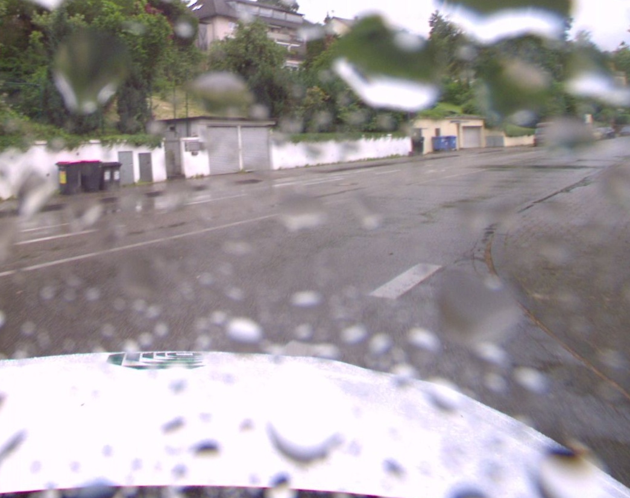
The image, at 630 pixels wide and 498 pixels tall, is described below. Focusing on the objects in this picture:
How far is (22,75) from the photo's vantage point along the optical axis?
22581 mm

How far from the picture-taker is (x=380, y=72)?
45.5 m

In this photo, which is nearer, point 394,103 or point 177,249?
point 177,249

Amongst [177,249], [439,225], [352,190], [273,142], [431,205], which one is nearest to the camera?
[177,249]

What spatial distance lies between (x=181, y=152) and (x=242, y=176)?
106 inches

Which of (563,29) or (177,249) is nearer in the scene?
(177,249)

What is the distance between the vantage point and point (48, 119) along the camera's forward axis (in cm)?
1769

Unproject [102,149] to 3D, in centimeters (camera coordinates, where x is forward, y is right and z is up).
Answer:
(1902, -724, 324)

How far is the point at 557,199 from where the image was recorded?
1266 cm

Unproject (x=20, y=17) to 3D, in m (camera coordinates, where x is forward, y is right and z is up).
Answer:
(31.47, -17.96, 13.83)

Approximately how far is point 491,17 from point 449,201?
74.6m

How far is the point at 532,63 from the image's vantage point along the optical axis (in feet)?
262

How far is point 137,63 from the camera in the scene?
22125 millimetres

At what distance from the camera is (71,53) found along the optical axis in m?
17.4

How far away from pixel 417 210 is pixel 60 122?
476 inches

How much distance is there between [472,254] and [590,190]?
7.78 metres

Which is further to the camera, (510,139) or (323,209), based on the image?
(510,139)

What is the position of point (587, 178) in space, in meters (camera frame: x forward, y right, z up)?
(19.42, 7.34, 2.21)

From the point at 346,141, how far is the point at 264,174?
1173cm

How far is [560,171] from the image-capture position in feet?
72.2

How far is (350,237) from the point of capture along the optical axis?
8.67m

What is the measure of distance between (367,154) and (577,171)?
17.9 m

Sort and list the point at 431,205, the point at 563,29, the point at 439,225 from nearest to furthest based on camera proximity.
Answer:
the point at 439,225 → the point at 431,205 → the point at 563,29
